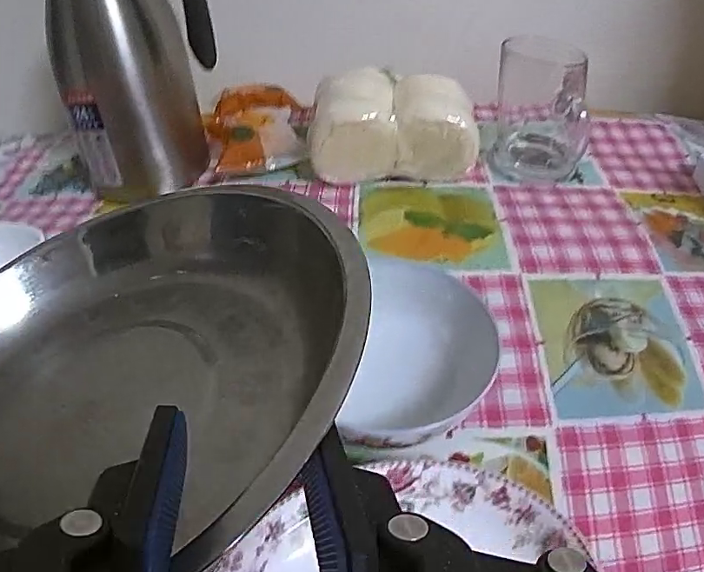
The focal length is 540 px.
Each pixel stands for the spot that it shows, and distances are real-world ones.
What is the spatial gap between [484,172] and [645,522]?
0.333 metres

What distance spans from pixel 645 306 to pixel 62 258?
370 mm

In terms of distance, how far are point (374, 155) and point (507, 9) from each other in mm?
279

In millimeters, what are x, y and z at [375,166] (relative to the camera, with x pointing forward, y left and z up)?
(445, -21, 100)

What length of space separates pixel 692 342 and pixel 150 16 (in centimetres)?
48.4

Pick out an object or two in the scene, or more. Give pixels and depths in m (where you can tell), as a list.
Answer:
- orange packet (254, 132): 0.462 m
- steel plate (106, 367): 0.195 m
- empty glass (541, 106)
- steel thermos jug (123, 63): 0.384 m
- wider white bowl (428, 358): 0.296 m

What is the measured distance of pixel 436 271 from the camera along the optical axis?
296mm

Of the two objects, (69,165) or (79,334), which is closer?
(79,334)

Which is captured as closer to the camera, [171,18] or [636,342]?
[636,342]

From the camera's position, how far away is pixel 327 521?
0.087 meters

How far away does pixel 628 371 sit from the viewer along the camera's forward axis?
0.998ft

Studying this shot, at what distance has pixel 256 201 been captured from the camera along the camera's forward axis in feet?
0.678

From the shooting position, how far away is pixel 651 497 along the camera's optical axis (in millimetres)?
242

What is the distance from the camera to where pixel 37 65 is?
1.837 feet

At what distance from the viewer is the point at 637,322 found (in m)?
0.332

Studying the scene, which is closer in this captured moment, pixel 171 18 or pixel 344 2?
pixel 171 18

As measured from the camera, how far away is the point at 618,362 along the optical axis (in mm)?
309

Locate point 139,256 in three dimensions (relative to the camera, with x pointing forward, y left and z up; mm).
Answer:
(231, 97, 14)
